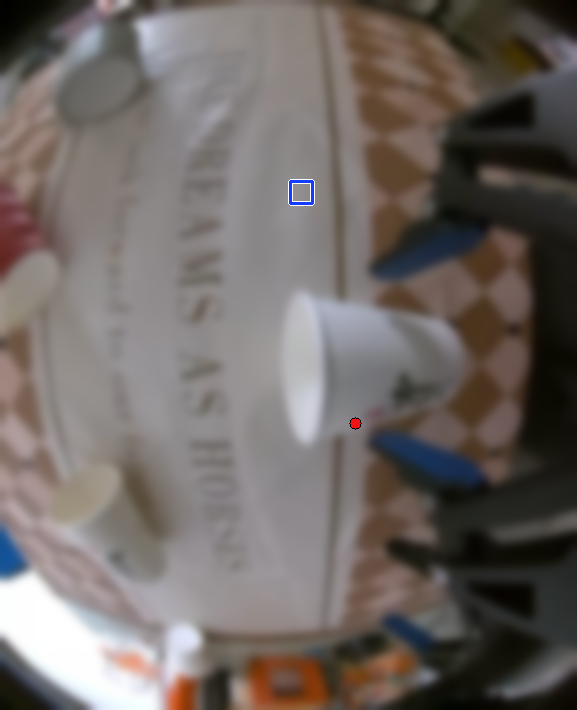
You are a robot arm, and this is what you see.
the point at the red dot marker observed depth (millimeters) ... 115
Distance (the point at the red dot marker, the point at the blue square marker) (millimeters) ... 141
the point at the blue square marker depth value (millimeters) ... 153
